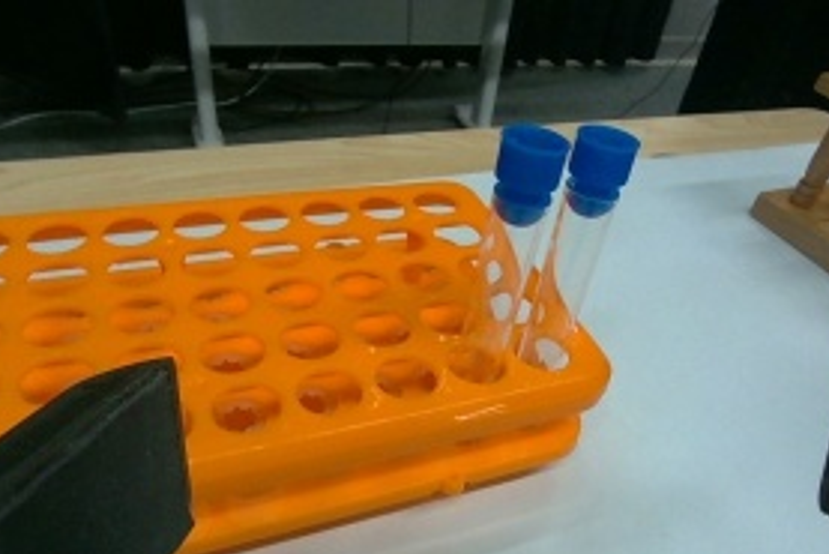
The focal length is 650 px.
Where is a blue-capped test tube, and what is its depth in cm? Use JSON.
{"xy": [603, 157], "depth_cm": 15.9}
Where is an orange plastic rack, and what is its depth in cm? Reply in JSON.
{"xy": [300, 291], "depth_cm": 21.3}
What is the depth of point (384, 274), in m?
0.22
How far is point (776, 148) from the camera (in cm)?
48.0
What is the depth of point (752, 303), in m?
0.33
